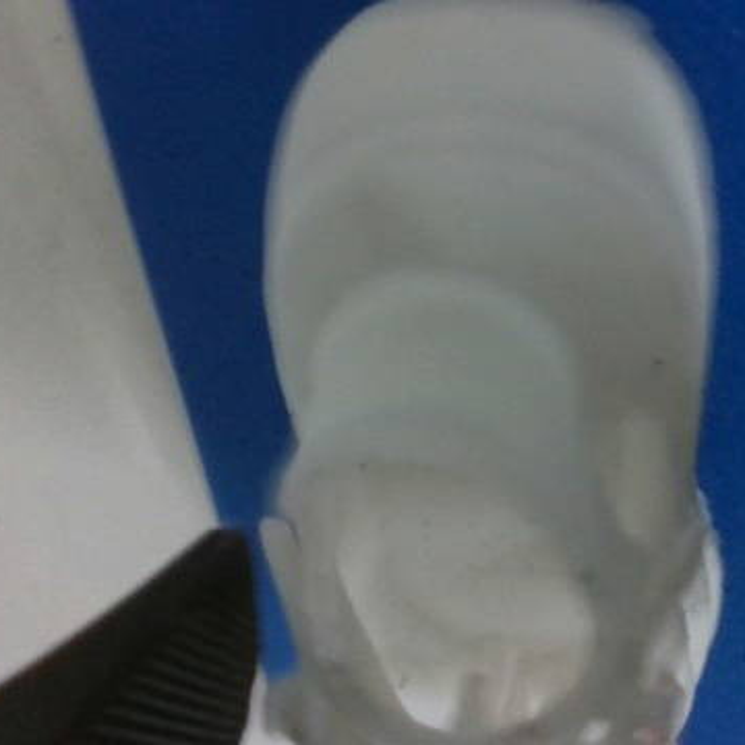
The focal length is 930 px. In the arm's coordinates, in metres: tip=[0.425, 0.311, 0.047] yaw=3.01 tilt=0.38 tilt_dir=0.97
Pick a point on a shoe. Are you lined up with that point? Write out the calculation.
Shoe: at (489, 394)
Spot straight below the gripper: (536, 526)
Offset right in the image ≈ -0.009 m
Offset up in the image ≈ 0.013 m
Image right, in the arm's axes = (cos(yaw), sin(yaw)) = (cos(3.01), sin(3.01)) = (-0.991, 0.131)
Image up, in the arm's axes = (-sin(yaw), cos(yaw)) = (-0.131, -0.991)
Move = offset right · image right + offset up · image up = -0.009 · (-0.991, 0.131) + 0.013 · (-0.131, -0.991) = (0.007, -0.014) m
Target = tip + move = (0.425, 0.311) + (0.007, -0.014) = (0.432, 0.297) m
Length of the move = √(0.007² + (-0.014)²) = 0.016 m
Lined up (within 0.02 m)? 0.016 < 0.02, so yes
